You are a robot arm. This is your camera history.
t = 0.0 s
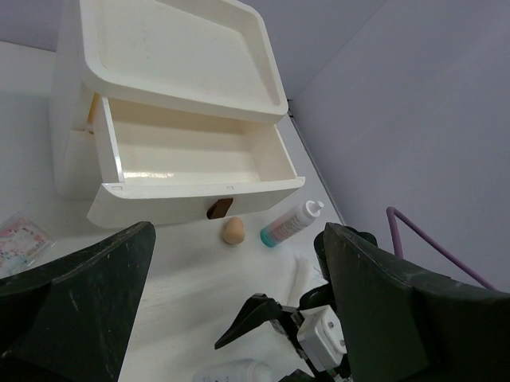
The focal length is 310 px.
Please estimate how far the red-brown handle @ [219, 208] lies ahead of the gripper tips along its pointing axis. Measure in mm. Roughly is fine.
137
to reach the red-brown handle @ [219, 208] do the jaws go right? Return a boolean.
false
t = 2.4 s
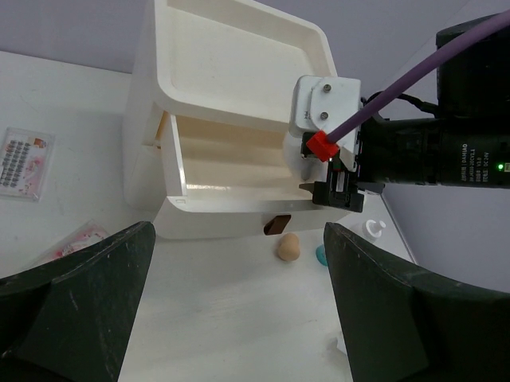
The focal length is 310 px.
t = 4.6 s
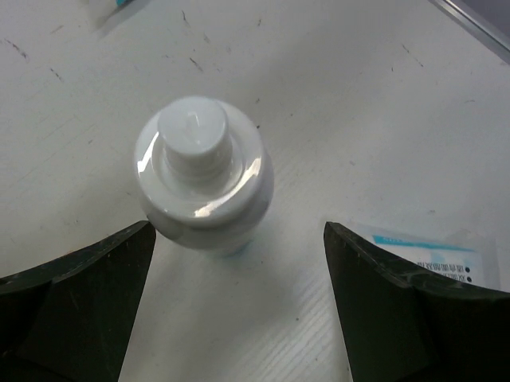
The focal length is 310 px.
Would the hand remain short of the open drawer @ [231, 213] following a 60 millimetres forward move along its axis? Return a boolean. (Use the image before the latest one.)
true
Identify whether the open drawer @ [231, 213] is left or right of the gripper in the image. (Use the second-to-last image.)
left
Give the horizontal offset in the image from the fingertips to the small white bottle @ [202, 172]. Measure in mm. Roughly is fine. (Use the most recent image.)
left 5
